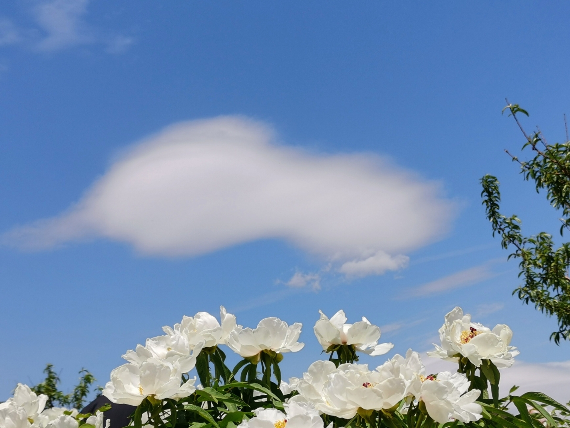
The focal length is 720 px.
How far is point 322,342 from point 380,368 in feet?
1.41

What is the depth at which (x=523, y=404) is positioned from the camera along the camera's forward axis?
64.9 inches

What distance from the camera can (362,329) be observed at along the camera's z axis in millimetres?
1816

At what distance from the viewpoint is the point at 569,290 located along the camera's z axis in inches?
341

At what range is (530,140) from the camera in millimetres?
9273

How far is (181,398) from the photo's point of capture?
5.44 ft

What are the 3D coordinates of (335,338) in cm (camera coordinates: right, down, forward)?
(13, 32, 183)

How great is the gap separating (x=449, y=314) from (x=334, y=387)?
54cm

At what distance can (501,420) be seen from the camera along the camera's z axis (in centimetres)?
152

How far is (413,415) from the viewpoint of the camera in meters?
1.47

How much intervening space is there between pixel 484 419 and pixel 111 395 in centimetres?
86

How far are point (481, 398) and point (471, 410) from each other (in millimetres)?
327

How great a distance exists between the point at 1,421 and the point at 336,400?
0.71 meters

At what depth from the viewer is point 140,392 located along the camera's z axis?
1.64 metres

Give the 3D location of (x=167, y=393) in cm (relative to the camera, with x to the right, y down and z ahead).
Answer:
(-27, 41, 160)

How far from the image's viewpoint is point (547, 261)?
894 centimetres

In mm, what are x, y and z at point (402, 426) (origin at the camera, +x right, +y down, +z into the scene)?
(240, 434, 1432)
